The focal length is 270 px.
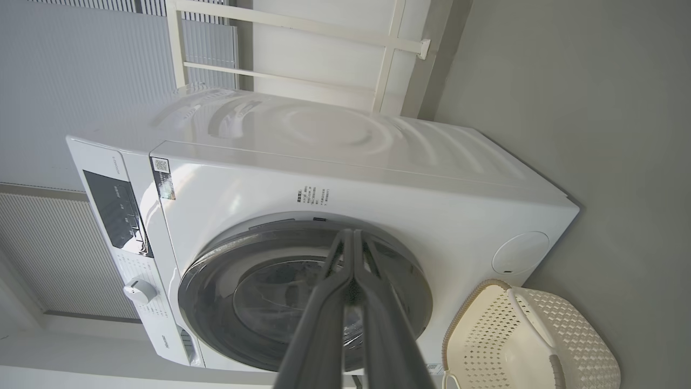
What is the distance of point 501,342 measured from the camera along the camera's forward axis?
1.767 feet

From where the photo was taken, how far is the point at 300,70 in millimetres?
985

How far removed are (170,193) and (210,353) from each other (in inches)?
16.15

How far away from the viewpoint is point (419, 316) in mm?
454

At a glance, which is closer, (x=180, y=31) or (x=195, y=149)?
(x=195, y=149)

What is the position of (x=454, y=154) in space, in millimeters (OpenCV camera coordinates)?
(209, -75, 505)

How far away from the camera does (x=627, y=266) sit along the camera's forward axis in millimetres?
348

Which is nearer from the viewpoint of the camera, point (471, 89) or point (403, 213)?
point (403, 213)

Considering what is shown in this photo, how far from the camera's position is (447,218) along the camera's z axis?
0.399 metres

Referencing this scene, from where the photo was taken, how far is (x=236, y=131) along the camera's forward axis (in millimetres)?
427

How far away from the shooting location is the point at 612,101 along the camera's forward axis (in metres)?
0.386

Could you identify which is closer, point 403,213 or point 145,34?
point 403,213

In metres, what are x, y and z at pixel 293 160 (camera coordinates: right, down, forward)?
(-0.074, -0.047, 0.377)

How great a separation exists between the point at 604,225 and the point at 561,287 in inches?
4.96

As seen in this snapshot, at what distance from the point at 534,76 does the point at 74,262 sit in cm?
204.7

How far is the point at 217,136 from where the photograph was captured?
40.2 centimetres

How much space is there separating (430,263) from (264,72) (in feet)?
2.962

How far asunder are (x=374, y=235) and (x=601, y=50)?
1.565 ft

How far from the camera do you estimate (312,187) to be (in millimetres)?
362

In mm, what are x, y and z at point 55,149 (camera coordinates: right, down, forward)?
(-1214, -185, 1039)

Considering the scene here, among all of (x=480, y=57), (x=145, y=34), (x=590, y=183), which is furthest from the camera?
(x=145, y=34)

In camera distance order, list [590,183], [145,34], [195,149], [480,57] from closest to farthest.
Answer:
1. [195,149]
2. [590,183]
3. [480,57]
4. [145,34]

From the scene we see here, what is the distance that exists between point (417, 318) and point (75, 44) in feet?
4.474
